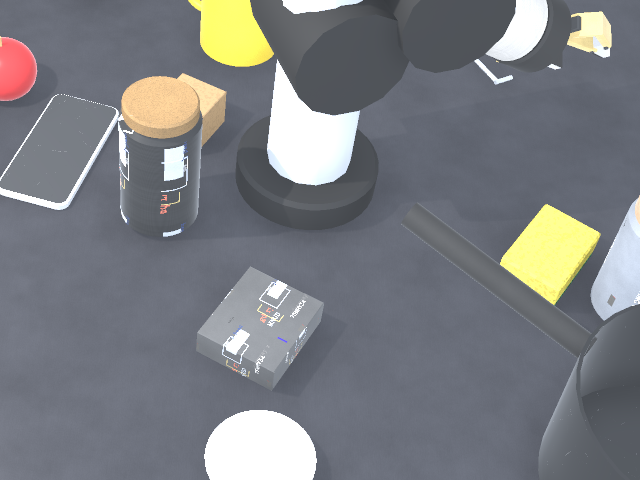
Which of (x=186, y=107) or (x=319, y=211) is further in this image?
(x=319, y=211)

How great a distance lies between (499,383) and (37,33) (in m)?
0.612

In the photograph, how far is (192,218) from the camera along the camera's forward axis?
0.997 metres

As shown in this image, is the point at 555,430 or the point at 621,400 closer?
the point at 555,430

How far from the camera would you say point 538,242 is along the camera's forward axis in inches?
39.49

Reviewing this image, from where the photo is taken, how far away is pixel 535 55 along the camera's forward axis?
98.9 cm

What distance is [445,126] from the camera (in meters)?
1.142

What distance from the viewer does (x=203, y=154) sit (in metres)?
1.073

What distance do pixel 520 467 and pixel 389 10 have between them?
1.249 ft

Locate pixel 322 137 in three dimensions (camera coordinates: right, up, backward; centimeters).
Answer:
(0.2, 9.0, -96.8)

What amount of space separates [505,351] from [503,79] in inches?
14.44

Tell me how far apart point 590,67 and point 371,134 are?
0.292 m

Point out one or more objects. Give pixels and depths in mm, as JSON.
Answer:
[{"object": "jar", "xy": [160, 155], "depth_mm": 912}, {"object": "sponge", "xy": [551, 252], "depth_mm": 997}]

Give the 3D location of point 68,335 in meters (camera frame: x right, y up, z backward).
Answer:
(-0.209, -0.079, -0.912)

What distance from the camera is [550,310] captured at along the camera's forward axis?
83.2cm

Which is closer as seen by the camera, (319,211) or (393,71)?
(393,71)

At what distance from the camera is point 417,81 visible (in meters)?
1.185

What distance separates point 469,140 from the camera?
1.132 m
